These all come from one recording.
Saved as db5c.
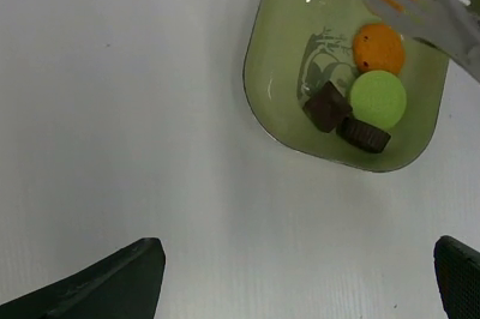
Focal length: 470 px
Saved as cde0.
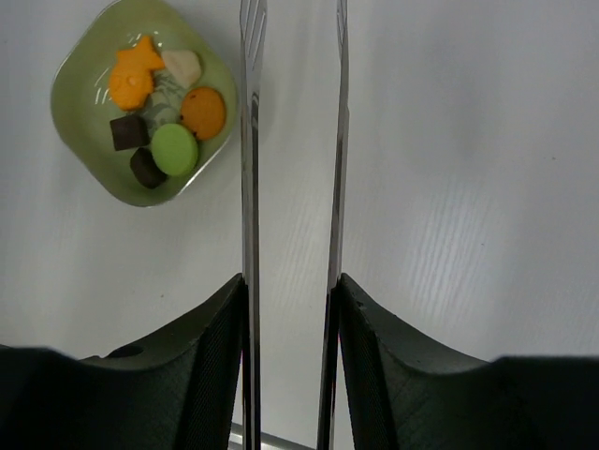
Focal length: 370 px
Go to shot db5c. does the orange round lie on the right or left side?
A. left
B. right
B

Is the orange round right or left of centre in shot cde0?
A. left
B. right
A

